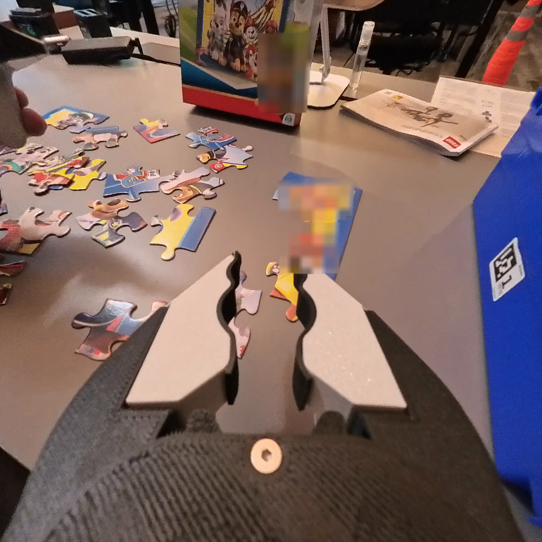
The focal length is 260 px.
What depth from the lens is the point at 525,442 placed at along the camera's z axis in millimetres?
125

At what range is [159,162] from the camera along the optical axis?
321mm

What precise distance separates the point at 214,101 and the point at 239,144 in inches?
3.61

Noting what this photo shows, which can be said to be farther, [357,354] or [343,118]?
[343,118]

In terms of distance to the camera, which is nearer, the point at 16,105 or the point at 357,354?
the point at 357,354

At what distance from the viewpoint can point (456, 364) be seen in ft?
0.58

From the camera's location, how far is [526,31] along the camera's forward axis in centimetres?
183.2

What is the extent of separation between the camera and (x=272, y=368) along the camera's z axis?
0.17 metres

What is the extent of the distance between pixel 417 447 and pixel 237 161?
33.0 centimetres

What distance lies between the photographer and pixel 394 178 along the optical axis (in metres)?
0.31

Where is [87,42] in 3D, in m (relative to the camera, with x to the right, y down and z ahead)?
(-0.373, -0.463, 0.534)

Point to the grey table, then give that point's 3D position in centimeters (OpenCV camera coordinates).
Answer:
(409, 204), at (15.1, -7.1, 28.3)

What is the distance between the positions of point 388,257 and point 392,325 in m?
0.07

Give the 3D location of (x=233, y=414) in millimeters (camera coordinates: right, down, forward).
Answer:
(-22, 87, 152)

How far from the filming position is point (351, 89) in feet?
1.62

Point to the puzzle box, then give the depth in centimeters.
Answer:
[236,39], 33.9 centimeters

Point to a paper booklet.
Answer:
(415, 121)

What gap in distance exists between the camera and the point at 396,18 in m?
1.43

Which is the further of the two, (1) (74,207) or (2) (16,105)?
(1) (74,207)

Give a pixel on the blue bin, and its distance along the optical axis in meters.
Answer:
(524,303), 0.156 meters

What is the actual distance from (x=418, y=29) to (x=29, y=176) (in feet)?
7.91
